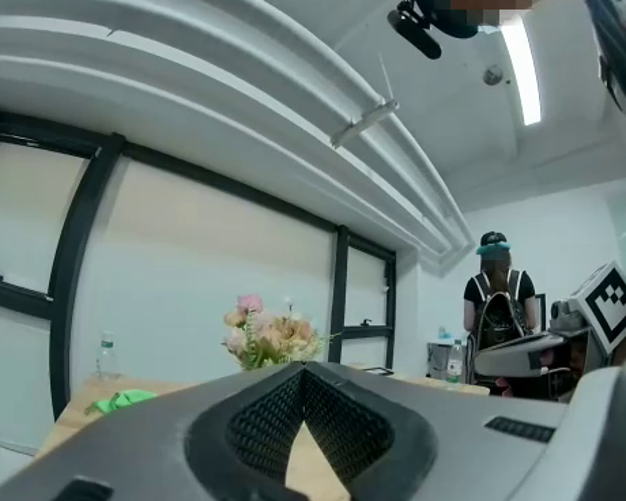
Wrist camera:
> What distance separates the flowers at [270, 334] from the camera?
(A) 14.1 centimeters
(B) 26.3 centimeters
B
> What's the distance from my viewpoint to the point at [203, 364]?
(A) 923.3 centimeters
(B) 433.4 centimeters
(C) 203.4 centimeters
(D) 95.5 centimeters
D
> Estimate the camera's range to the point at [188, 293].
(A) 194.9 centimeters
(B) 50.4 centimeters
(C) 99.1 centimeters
C
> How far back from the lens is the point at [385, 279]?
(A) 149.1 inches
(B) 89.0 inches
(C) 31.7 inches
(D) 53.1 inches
B
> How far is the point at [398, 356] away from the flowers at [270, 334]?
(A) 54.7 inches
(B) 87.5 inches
B
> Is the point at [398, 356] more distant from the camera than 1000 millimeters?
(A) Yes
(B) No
A
